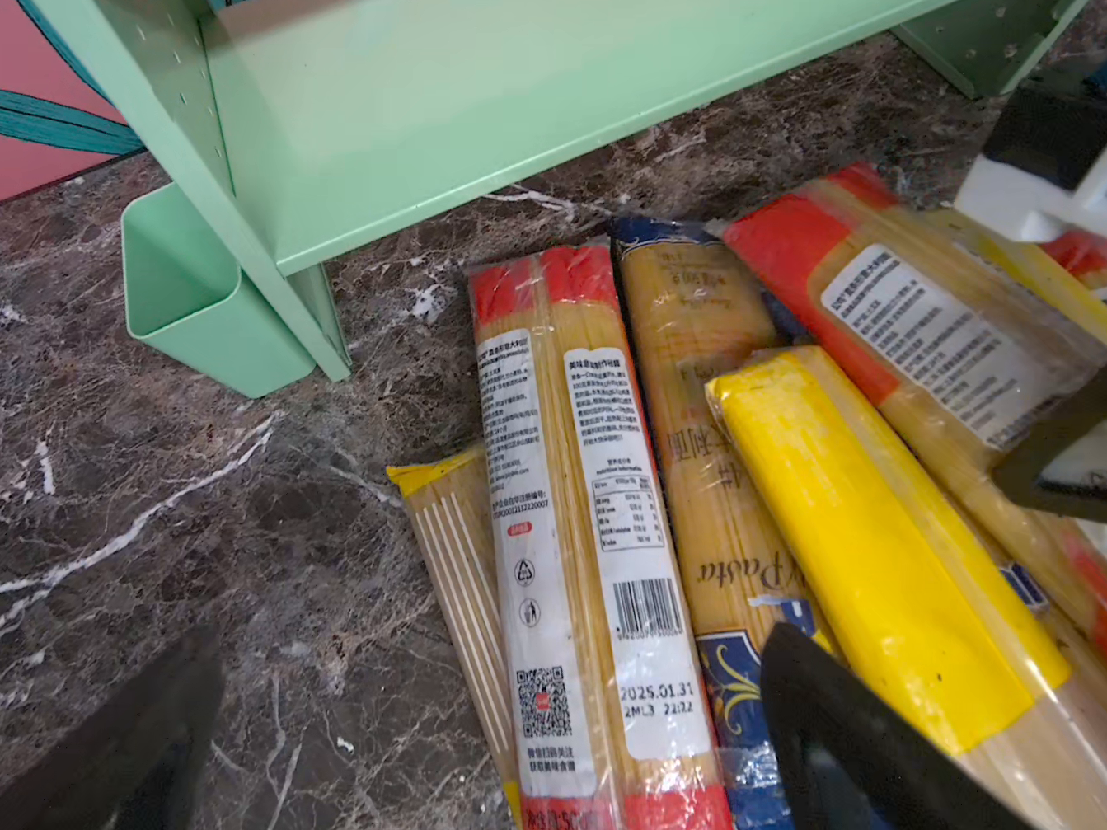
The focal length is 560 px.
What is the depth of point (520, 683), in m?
0.24
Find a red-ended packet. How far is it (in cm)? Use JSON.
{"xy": [621, 780], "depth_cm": 21.0}
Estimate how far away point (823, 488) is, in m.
0.23
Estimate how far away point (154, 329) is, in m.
0.30
